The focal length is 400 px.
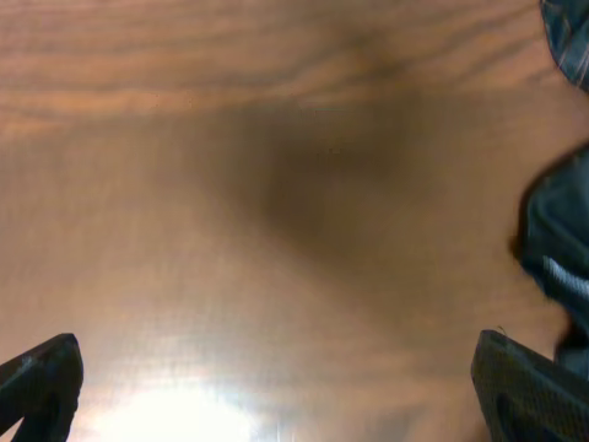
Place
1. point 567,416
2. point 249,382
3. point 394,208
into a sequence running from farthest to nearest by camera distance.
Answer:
point 394,208 → point 249,382 → point 567,416

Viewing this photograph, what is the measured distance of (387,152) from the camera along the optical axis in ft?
0.792

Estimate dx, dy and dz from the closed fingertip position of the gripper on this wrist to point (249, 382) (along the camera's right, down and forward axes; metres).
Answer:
(-0.019, 0.054, 0.122)

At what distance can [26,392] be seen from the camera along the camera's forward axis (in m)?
0.072

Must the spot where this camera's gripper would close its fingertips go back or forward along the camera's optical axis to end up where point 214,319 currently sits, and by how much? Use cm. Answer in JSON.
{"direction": "forward", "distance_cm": 12.5}

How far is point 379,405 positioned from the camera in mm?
219

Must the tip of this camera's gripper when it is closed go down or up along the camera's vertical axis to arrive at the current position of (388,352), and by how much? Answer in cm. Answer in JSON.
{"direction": "down", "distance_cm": 3.9}

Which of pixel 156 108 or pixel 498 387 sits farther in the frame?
pixel 156 108

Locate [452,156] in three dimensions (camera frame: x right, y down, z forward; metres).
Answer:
(0.094, -0.039, 0.244)

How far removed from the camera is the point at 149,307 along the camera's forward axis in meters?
0.219

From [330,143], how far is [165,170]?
0.327 ft

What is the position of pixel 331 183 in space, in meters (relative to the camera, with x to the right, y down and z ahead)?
(0.022, -0.022, 0.237)

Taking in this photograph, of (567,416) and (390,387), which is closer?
(567,416)

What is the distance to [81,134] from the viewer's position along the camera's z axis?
0.231m

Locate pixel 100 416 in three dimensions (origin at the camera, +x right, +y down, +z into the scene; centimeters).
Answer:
(-10.5, 10.6, 20.9)

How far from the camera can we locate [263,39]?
248mm

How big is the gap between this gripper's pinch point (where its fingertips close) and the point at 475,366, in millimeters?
49

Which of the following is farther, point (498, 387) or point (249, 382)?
point (249, 382)

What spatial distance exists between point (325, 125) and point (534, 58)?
0.462 ft

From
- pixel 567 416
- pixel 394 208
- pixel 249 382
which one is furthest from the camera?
pixel 394 208

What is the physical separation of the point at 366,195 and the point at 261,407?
13.2 cm

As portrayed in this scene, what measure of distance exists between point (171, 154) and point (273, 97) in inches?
2.77

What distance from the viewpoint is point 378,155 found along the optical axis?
0.790 ft

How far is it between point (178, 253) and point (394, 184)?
0.434 ft

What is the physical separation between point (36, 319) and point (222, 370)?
0.108m

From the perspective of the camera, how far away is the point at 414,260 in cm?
23.2

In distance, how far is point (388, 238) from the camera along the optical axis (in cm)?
23.4
